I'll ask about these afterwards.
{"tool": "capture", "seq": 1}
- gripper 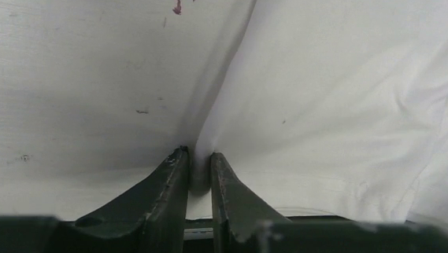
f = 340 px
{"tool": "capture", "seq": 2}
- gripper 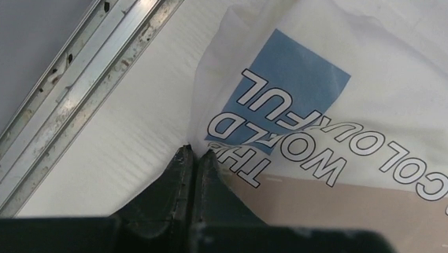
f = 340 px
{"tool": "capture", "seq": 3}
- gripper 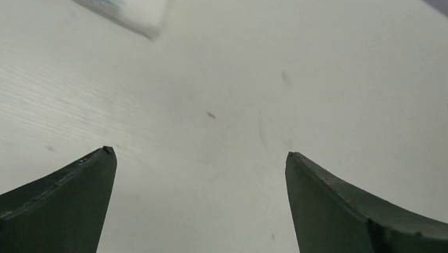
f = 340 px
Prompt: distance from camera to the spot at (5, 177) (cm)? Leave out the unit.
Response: 33.3

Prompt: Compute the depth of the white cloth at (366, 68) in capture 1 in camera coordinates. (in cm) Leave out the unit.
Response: 15.3

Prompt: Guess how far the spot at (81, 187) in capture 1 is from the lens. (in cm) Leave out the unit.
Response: 14.4

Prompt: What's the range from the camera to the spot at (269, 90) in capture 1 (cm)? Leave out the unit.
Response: 14.2

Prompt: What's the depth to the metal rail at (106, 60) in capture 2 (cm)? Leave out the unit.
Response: 17.0

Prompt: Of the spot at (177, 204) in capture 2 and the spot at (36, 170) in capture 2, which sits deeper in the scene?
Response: spot at (36, 170) in capture 2

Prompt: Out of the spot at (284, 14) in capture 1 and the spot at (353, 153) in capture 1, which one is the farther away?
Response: spot at (353, 153) in capture 1

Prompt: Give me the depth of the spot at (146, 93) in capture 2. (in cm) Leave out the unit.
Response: 17.3

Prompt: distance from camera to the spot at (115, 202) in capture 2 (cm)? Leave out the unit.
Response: 18.5

